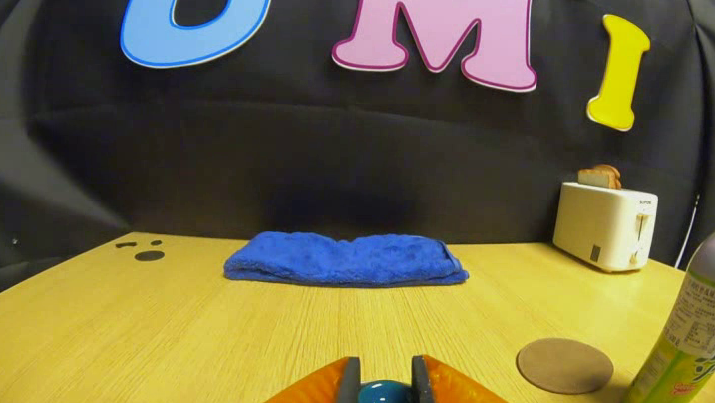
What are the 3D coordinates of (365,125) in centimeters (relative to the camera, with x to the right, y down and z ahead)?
(1.2, -14.3, 51.0)

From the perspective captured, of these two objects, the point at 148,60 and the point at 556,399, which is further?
the point at 148,60

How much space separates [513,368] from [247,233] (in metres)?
0.500

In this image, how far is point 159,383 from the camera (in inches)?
6.54

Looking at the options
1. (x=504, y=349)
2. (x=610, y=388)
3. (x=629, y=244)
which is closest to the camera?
(x=610, y=388)

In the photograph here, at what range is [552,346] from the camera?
8.73 inches

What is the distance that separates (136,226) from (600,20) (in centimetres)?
114.5

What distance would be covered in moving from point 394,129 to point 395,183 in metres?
0.106

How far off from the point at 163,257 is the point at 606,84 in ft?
3.104

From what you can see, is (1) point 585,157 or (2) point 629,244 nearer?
(2) point 629,244

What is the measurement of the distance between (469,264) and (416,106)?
12.37 inches

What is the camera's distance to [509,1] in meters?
0.440

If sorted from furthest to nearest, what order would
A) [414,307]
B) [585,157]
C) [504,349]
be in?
[585,157], [414,307], [504,349]

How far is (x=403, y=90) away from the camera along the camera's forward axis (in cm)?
49.4

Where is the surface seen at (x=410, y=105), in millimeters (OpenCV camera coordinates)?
(86, -184, 502)

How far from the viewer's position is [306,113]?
498 millimetres

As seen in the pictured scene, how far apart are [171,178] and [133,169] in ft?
0.309

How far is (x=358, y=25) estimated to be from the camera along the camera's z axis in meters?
0.453

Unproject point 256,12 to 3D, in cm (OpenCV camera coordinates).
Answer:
(-17.9, -36.2, 42.8)

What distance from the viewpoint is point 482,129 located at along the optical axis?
52.1 cm

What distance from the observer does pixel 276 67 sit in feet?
1.536

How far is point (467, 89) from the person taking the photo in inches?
19.52
